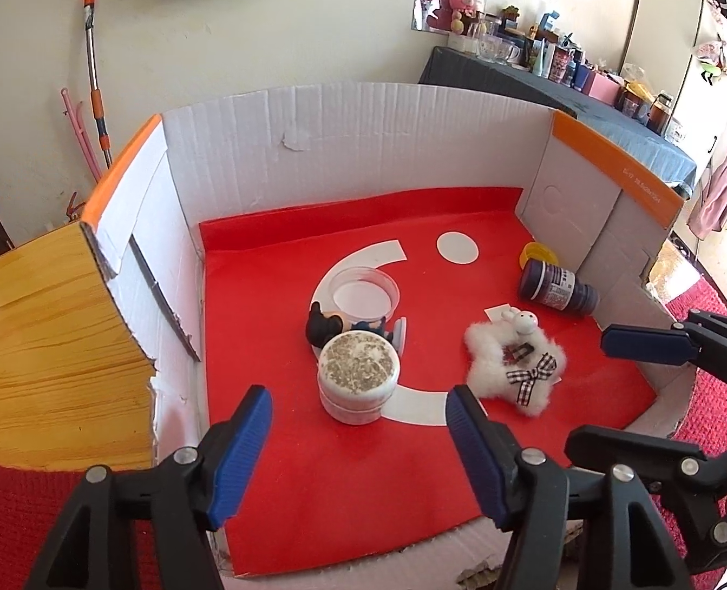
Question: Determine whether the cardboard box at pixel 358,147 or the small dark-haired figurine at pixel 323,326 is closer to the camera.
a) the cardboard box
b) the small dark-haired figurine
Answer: b

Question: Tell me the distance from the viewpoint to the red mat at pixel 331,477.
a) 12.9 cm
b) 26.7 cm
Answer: a

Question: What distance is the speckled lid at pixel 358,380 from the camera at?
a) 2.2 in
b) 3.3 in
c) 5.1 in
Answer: c

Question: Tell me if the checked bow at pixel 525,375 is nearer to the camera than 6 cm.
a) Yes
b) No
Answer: b

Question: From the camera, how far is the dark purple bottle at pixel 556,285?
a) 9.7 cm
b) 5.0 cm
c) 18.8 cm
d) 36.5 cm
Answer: c

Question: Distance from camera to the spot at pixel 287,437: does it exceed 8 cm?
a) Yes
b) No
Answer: a

